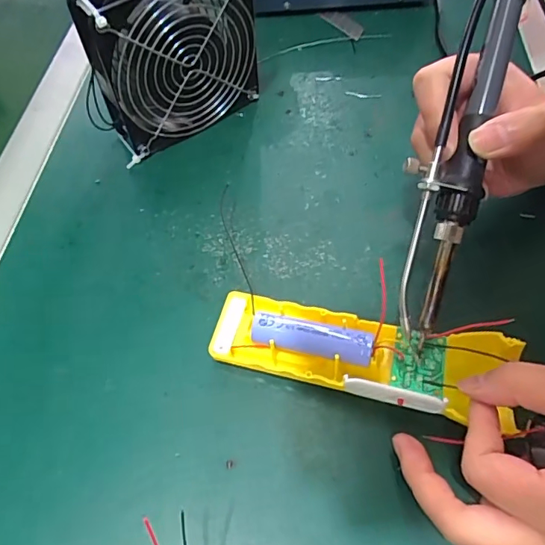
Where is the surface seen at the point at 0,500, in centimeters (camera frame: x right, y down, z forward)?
(-14.4, 12.0, 25.6)

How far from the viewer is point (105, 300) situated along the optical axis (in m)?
0.317

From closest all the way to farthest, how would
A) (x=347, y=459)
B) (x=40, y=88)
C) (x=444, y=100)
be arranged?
(x=444, y=100) → (x=347, y=459) → (x=40, y=88)

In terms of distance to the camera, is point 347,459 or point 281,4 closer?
point 347,459

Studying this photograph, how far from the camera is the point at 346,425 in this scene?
0.899 feet

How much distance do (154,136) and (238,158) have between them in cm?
6.7

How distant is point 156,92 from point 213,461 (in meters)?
0.249

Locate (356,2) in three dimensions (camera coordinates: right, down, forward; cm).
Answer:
(8.2, -26.3, 46.2)

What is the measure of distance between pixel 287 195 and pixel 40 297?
7.26 inches

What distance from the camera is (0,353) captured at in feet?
0.973

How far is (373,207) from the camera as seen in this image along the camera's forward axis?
0.347 meters

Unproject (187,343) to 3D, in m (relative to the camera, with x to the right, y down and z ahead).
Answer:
(-0.053, 0.043, 0.300)

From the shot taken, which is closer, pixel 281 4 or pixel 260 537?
pixel 260 537

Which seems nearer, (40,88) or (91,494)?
(91,494)

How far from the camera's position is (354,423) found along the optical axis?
0.274m

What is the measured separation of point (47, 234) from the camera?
13.54 inches

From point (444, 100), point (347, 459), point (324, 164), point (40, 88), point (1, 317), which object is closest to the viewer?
point (444, 100)

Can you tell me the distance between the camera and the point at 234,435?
0.891 ft

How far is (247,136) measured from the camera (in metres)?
0.390

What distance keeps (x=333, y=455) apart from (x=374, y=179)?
0.194 m

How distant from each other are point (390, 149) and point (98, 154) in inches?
9.17

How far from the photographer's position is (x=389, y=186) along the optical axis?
355 mm

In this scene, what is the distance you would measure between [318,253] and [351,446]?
0.403 feet
